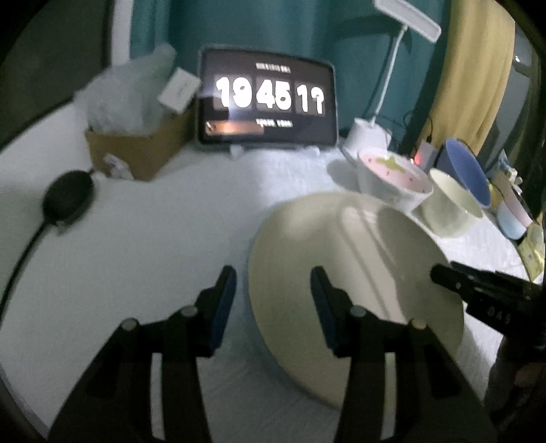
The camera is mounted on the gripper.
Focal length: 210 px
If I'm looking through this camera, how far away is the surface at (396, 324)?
0.070 m
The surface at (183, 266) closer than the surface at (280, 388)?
no
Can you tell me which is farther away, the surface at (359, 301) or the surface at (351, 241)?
the surface at (351, 241)
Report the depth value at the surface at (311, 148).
0.335 m
